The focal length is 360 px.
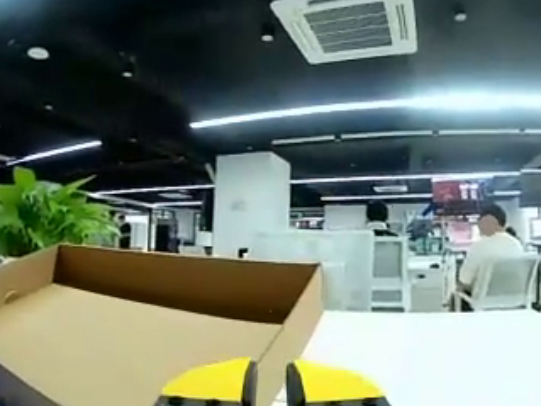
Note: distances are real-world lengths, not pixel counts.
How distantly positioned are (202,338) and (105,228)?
0.65m

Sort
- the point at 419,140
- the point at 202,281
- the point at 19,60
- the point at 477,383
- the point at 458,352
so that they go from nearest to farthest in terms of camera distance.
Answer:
the point at 202,281 → the point at 477,383 → the point at 458,352 → the point at 19,60 → the point at 419,140

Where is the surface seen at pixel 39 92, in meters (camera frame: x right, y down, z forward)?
(-2.707, -1.302, 3.428)

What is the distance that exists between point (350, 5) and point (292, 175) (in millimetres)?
3266

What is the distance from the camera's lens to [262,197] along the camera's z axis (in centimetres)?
501.7

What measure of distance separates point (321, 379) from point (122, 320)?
0.705ft

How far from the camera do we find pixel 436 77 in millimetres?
3232

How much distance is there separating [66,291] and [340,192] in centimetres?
500.5

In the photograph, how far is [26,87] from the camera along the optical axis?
328.2 centimetres

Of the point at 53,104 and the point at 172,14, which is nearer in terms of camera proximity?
the point at 172,14

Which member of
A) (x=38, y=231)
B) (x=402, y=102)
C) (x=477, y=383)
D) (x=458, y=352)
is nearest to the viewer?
(x=477, y=383)

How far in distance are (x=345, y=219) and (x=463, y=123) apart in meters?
2.18

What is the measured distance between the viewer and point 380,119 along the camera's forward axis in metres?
4.37

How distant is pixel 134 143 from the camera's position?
496.7cm

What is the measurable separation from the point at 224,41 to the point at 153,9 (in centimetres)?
71.2

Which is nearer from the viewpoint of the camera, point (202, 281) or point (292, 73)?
point (202, 281)

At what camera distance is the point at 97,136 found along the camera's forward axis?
4727 mm

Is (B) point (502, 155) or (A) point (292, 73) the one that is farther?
(B) point (502, 155)

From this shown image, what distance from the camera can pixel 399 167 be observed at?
5205 millimetres

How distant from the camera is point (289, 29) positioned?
94.30 inches

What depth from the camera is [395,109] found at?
406.6cm

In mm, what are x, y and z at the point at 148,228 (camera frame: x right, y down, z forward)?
(-1694, 357, 4772)

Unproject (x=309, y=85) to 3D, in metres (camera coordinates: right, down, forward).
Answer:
(0.414, -1.222, 3.591)
